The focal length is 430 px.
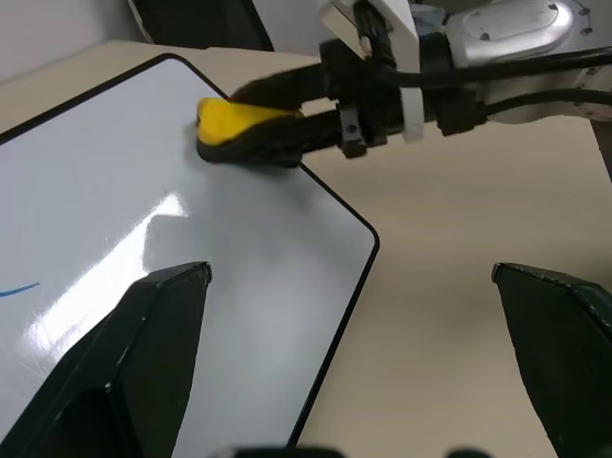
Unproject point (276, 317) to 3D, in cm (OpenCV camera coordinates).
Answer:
(-1.6, 4.8, 23.5)

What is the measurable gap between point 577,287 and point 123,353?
0.248 ft

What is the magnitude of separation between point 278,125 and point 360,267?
10.7cm

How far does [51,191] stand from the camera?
0.200 meters

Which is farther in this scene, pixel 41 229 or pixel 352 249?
pixel 352 249

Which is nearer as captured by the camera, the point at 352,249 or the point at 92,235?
the point at 92,235

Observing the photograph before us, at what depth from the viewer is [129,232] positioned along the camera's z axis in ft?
0.696

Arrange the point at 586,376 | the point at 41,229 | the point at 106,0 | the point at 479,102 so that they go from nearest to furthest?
the point at 586,376, the point at 41,229, the point at 479,102, the point at 106,0

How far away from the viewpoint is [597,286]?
7.6 centimetres

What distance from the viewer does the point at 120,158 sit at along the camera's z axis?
23.0cm

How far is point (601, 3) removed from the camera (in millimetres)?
214

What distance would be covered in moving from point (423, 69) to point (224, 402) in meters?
0.194

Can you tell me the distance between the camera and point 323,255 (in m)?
0.278

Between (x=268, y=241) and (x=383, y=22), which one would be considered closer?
(x=383, y=22)

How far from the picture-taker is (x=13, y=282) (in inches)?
6.83

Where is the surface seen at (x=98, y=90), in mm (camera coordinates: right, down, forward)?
(-115, -77, 244)

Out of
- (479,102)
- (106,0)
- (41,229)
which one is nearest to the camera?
(41,229)

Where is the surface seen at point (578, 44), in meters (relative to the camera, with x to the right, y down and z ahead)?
(0.137, -0.093, 0.215)

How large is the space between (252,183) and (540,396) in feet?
0.708

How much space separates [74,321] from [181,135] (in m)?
0.127

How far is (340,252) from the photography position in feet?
0.943

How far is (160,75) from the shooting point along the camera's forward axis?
10.83 inches

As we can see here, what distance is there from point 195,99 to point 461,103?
6.40 inches
